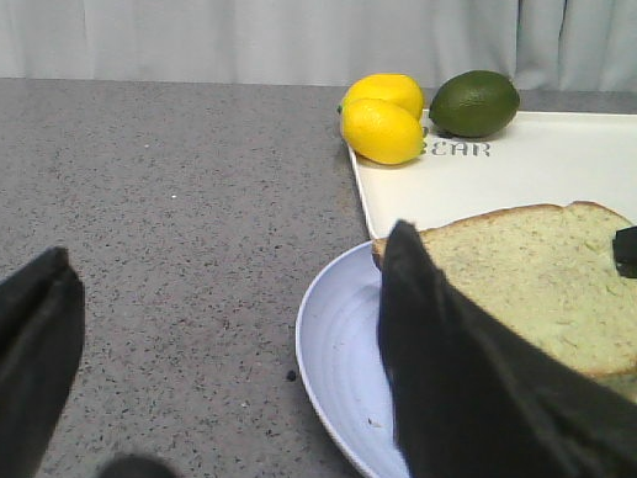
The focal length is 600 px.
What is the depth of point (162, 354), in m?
0.363
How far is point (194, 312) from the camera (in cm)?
39.6
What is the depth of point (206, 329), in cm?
38.1
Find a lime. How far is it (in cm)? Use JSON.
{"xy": [476, 101], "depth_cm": 59.5}
